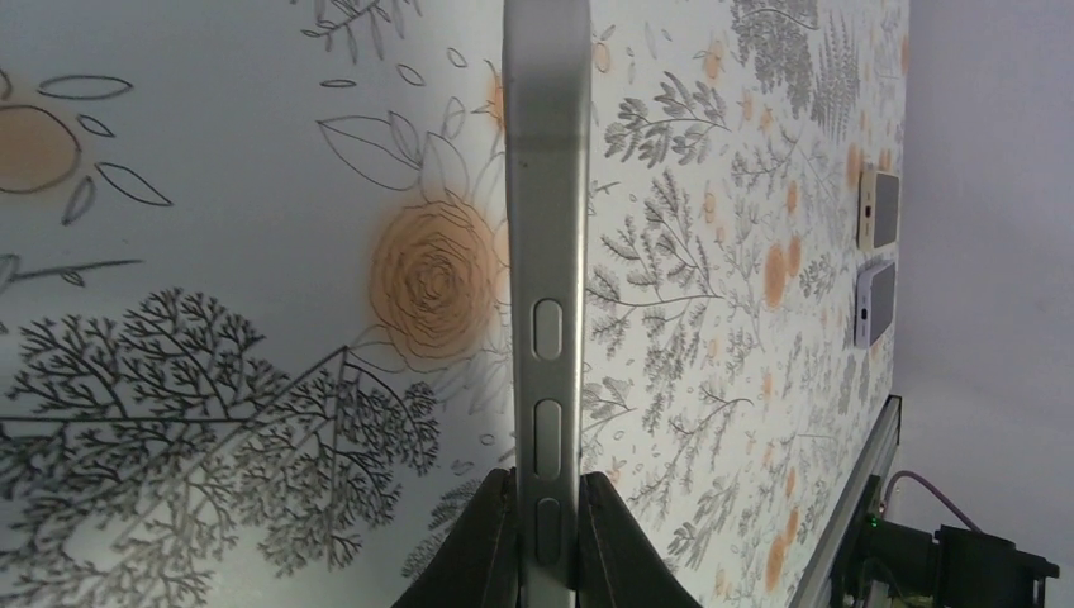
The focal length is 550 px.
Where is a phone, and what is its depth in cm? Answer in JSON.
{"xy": [874, 180], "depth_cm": 49.2}
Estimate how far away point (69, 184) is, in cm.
8.0
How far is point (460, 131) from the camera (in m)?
0.136
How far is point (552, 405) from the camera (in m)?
0.068
